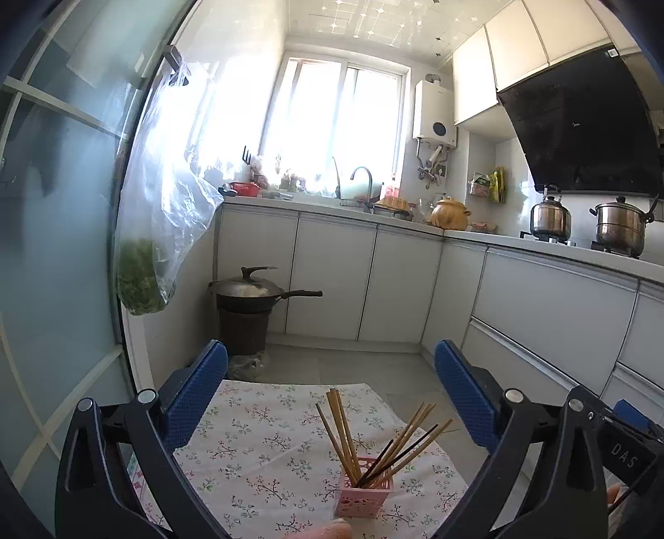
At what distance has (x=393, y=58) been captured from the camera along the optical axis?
1.582 meters

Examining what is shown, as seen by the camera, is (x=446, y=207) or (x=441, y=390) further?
(x=446, y=207)

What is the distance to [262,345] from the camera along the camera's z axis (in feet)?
3.708

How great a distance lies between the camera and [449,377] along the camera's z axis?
94mm

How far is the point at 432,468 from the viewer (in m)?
0.375

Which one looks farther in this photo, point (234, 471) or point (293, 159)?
point (293, 159)

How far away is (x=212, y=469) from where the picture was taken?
315 millimetres

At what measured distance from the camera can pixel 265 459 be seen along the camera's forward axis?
0.375 metres

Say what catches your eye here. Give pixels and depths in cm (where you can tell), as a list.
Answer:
- pink perforated holder [365, 487]
- floral tablecloth [266, 448]: 40.2 cm
- brown bin [245, 307]: 98.6 cm

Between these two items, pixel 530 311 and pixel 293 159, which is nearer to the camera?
pixel 530 311

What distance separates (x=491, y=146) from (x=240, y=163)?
180.1 cm

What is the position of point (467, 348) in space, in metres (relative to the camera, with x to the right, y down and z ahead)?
(0.621, 0.357, 1.016)

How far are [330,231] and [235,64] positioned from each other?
3.194 feet

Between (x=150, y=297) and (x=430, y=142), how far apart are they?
6.593ft

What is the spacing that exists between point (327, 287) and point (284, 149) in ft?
3.804

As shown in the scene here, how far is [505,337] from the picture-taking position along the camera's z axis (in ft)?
2.591

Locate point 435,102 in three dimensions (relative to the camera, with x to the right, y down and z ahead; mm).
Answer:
(796, -1298, 1542)

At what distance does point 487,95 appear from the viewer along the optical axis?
1043mm
